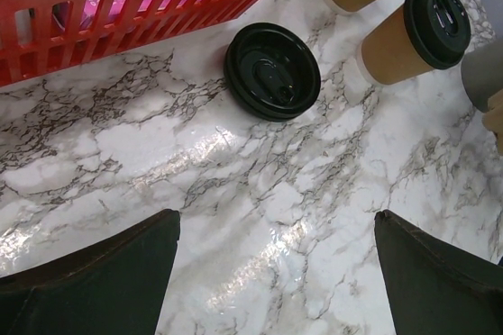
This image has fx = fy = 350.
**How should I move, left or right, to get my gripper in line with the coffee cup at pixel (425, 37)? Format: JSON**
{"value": "right"}

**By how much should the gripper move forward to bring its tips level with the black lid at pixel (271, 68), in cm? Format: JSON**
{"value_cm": 20.7}

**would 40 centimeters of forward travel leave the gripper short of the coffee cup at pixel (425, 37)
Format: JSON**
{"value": false}

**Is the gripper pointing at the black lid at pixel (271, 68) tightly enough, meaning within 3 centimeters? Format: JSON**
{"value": false}

